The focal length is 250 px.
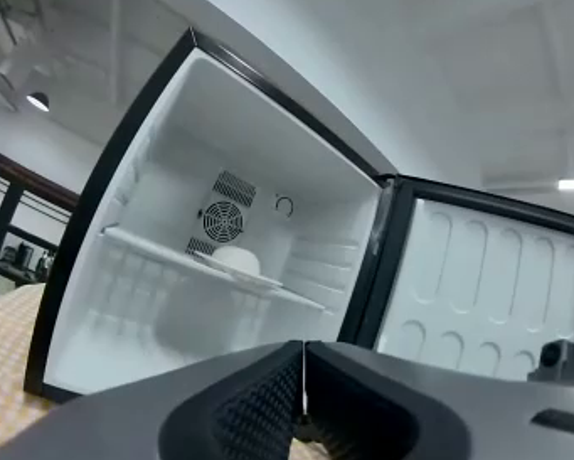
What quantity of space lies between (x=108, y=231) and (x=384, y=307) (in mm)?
381

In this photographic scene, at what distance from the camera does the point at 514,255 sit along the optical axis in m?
0.313

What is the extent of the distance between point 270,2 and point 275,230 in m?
1.580

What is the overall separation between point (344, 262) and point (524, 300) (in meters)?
0.299

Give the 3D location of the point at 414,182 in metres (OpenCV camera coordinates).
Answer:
(0.216, -0.079, 0.396)

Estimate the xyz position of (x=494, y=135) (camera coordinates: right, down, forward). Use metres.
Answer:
(2.744, -1.236, 2.668)

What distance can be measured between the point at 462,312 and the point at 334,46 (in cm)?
192.7

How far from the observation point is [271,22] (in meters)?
1.263

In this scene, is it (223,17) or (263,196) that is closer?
(263,196)

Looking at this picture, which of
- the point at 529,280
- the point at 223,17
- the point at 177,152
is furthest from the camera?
the point at 223,17

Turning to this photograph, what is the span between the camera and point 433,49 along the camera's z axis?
2.037 m

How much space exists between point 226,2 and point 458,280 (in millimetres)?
1638

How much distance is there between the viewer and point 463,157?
300.0cm

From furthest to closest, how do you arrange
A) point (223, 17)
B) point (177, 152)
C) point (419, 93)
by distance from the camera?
1. point (419, 93)
2. point (223, 17)
3. point (177, 152)

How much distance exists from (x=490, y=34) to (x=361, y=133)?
179.3 cm

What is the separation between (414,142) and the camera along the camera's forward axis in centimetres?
225.9

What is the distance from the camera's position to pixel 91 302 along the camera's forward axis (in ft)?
1.210

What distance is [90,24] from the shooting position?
1735 mm

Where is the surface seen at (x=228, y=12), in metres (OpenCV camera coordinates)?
(-0.328, -1.172, 1.098)

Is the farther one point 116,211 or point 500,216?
point 500,216

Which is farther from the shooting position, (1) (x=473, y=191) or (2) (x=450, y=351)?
(1) (x=473, y=191)

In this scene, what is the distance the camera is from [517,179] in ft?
10.252

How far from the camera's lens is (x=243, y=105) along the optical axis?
33.2 cm
